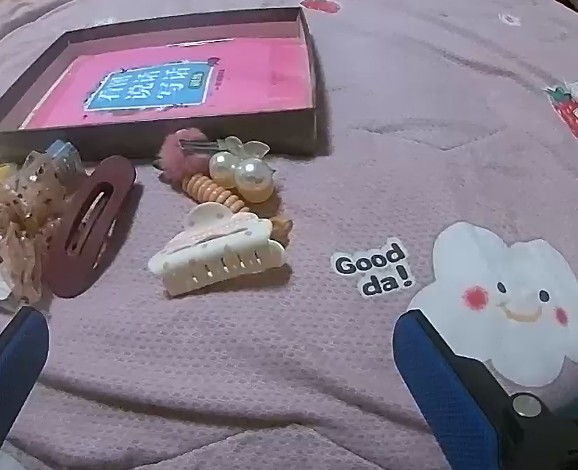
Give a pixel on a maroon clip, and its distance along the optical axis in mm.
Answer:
[92,225], 260 mm

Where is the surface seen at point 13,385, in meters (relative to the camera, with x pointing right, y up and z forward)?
(-0.063, -0.038, 0.082)

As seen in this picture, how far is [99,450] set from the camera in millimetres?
194

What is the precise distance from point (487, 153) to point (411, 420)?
0.705 feet

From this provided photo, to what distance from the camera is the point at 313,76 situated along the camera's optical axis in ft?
1.109

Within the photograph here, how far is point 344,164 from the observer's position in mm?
311

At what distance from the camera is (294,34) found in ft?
1.519

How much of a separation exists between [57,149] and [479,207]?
31.5 centimetres

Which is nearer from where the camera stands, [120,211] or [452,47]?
[120,211]

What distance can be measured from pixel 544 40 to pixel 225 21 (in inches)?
16.38

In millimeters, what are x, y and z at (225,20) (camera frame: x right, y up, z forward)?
(-69, 249, 451)

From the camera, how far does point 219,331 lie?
0.748ft

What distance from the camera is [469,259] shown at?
0.256m

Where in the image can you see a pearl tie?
(241, 173)

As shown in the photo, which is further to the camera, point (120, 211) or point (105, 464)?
point (120, 211)

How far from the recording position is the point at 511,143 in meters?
0.323

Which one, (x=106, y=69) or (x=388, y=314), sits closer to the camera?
(x=388, y=314)

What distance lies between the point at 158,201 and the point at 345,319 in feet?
0.502

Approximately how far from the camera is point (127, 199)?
0.957ft
